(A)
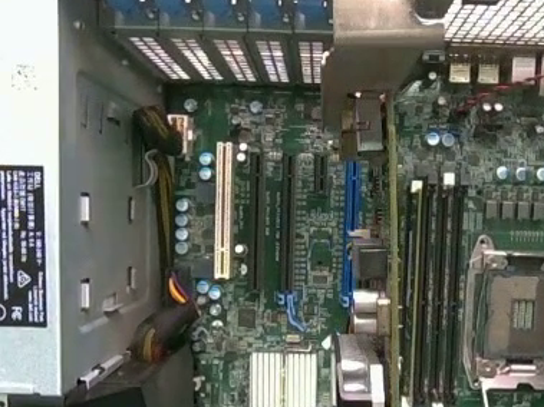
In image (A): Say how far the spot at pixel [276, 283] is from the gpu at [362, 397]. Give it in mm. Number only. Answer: 242
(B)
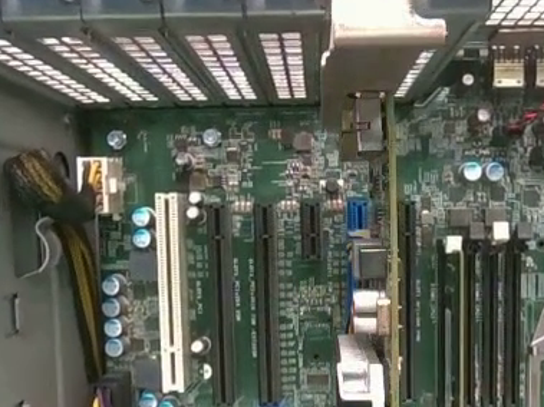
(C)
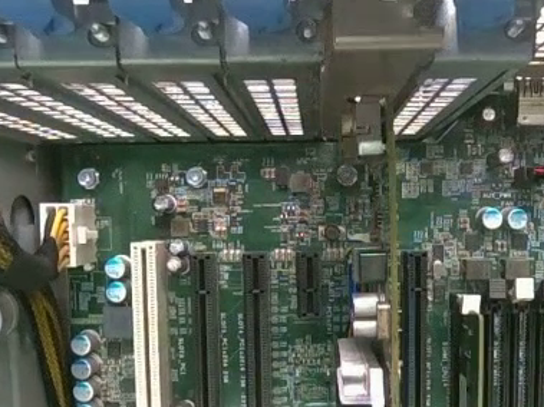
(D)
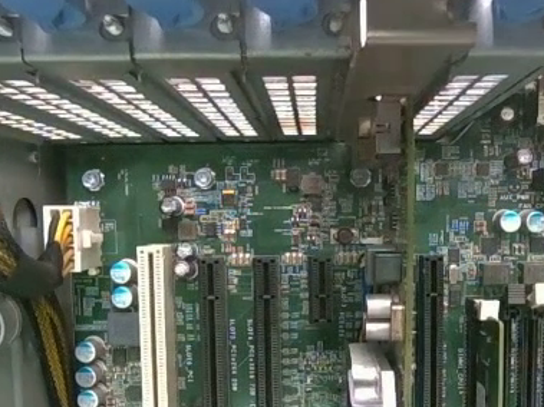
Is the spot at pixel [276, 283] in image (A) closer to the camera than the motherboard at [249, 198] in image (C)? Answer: no
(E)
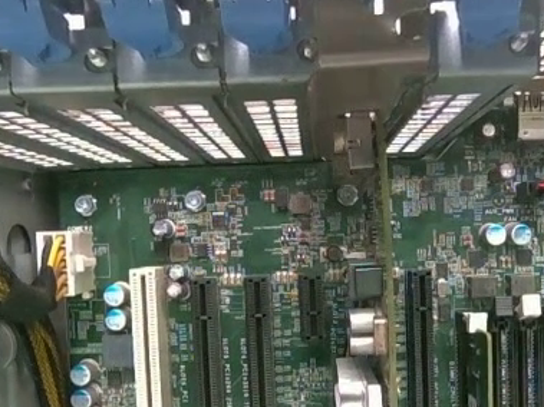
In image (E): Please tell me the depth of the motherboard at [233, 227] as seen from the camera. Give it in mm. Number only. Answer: 222
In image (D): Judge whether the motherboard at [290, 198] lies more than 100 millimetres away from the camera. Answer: yes
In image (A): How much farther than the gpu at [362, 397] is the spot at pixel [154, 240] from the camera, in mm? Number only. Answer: 234
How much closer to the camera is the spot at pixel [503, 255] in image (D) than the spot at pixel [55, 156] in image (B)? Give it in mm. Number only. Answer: 35
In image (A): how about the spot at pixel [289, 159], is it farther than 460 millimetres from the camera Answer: no
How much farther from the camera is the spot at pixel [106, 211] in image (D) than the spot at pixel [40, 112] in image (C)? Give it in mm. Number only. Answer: 52
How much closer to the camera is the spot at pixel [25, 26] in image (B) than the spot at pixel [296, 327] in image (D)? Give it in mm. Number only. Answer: 57
